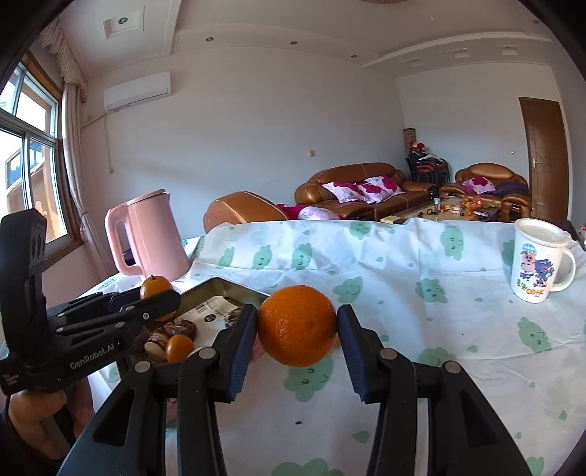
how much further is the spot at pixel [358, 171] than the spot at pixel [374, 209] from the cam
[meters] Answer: 0.66 meters.
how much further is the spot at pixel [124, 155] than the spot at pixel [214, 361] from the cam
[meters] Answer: 1.66 meters.
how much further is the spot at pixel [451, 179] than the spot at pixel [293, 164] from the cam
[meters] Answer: 0.57 meters.
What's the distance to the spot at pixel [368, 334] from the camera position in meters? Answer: 0.09 meters.
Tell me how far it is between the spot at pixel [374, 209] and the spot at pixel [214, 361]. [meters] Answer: 2.53 meters.
